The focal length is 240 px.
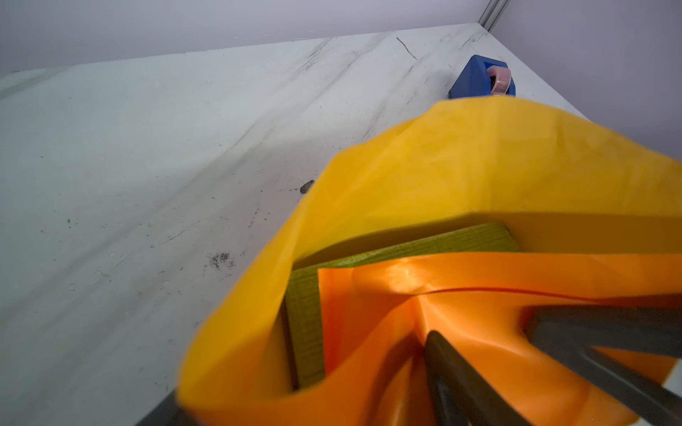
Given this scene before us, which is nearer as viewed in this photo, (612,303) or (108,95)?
(612,303)

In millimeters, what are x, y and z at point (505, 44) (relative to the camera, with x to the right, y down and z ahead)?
(432, -395, 600)

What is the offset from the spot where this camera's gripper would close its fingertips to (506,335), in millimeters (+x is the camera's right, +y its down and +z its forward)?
(70, -3, 2)

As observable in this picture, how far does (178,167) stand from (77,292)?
5.27 inches

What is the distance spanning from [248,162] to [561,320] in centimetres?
28.5

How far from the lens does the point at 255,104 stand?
328mm

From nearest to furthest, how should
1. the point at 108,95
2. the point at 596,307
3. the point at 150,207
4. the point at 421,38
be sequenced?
the point at 596,307 < the point at 150,207 < the point at 108,95 < the point at 421,38

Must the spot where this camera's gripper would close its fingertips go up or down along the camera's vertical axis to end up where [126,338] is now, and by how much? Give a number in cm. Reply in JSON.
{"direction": "down", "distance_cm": 4.4}

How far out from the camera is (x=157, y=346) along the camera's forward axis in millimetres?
189

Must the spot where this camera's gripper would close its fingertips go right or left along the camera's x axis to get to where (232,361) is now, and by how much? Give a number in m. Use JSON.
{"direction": "left", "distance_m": 0.032}

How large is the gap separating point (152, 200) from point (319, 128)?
208mm

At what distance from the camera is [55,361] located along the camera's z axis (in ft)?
0.574

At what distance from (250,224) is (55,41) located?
1.109 ft

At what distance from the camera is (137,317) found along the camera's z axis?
196 mm

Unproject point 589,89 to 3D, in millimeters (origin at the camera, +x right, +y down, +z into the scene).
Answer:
(530, -237, 494)

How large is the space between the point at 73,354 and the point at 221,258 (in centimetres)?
11.7

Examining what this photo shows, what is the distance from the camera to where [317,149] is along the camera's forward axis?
0.311m

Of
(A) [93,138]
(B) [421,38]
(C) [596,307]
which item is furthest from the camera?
(B) [421,38]

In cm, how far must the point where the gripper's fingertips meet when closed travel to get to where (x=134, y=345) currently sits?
18.8

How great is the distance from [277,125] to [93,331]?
26.1cm

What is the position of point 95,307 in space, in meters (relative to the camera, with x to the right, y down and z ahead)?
(-0.195, 0.073, 0.194)

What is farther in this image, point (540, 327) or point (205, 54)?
point (205, 54)

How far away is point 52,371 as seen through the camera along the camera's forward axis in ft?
0.565

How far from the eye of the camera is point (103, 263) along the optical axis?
0.686ft

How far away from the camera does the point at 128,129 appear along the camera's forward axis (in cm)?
27.5

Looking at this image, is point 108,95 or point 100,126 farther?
point 108,95

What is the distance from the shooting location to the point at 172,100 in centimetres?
30.5
